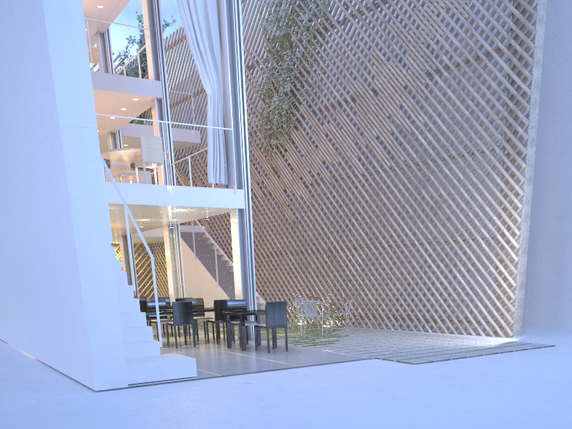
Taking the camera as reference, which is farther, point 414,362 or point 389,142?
point 389,142

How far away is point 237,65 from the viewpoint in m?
6.31

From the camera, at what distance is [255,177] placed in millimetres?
9105

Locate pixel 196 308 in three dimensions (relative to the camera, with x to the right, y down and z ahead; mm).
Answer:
(-898, 888, 6197)

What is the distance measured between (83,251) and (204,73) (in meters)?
3.06

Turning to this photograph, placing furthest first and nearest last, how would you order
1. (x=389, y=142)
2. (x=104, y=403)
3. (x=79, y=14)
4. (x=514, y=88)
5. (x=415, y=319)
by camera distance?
(x=389, y=142)
(x=415, y=319)
(x=514, y=88)
(x=79, y=14)
(x=104, y=403)

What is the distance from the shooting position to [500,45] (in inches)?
241

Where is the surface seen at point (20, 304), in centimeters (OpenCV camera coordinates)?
(-230, 75, 545)

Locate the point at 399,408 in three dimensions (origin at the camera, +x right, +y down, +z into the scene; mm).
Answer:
(533, 856, 2732)

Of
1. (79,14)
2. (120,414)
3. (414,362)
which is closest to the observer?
(120,414)

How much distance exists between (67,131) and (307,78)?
4.98 meters

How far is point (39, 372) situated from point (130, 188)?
188 cm

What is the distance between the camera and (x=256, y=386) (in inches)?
137

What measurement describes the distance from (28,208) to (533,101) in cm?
424

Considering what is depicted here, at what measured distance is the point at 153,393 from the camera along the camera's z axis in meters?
3.35

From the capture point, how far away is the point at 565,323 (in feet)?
20.6

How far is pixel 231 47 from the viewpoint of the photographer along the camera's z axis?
20.9 ft

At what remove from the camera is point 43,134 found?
155 inches

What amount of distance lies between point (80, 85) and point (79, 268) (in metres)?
0.90

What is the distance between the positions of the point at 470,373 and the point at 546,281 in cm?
329

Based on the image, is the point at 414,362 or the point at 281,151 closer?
the point at 414,362

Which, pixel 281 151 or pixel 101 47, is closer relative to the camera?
pixel 281 151

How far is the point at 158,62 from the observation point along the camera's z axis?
7938 mm
